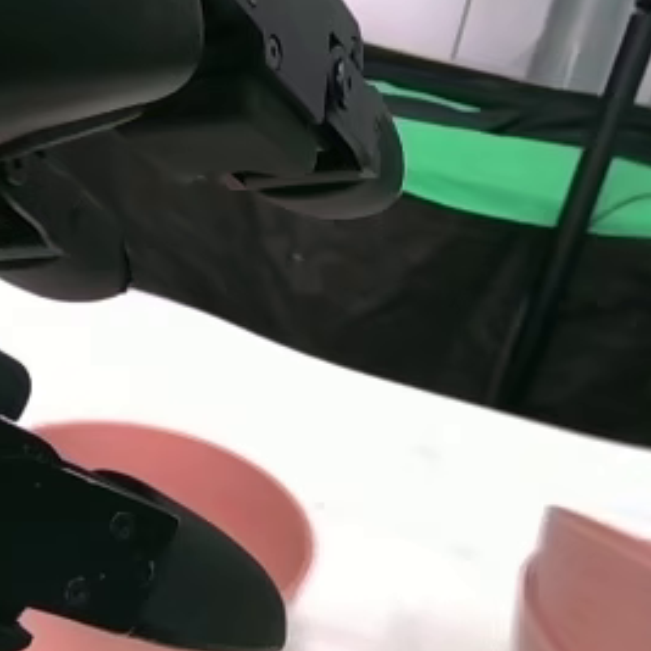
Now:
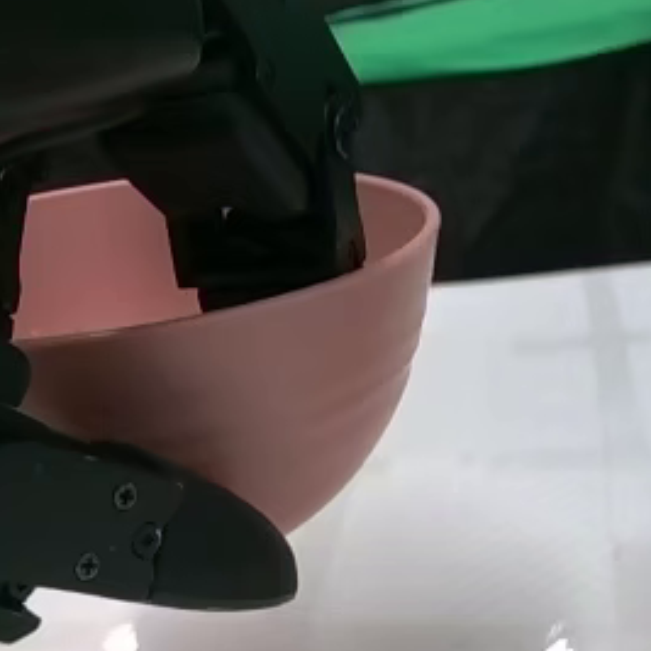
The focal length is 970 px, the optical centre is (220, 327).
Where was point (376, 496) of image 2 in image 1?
hidden
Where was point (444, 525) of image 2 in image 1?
hidden
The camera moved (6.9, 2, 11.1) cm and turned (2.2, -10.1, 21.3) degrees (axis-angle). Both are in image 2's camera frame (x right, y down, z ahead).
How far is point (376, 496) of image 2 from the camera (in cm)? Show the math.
Match in image 1: hidden, so can't triangulate
Estimated depth ≈ 30.9 cm
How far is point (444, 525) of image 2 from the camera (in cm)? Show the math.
Match in image 1: hidden, so can't triangulate
Estimated depth ≈ 28.5 cm
